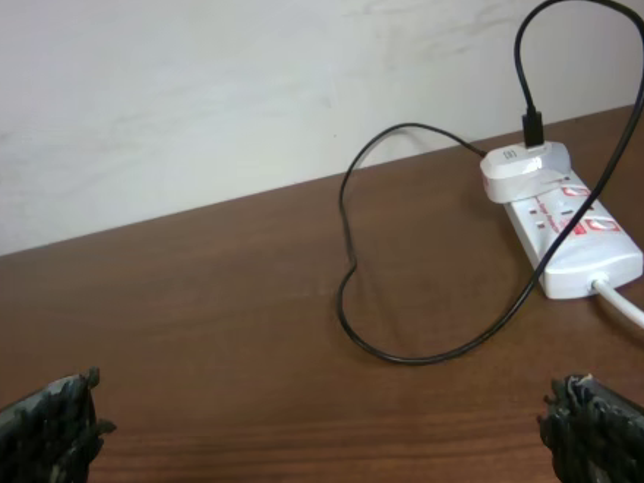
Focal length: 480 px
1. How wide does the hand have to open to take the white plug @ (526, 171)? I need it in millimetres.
Something like 45 mm.
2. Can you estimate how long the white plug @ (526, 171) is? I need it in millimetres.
About 68 mm.
